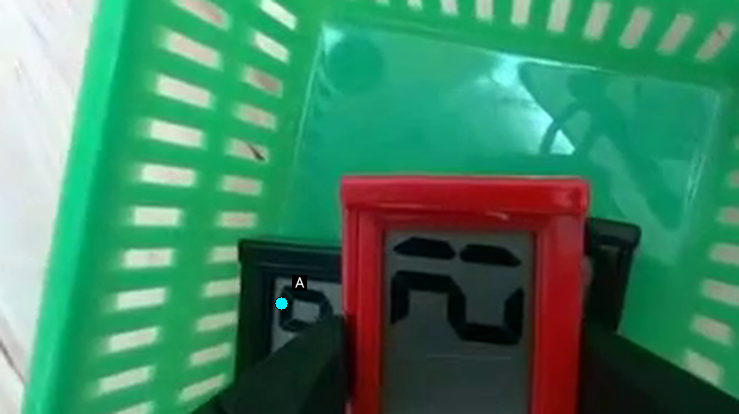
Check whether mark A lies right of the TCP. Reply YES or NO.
NO

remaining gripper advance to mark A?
2.6 centimetres

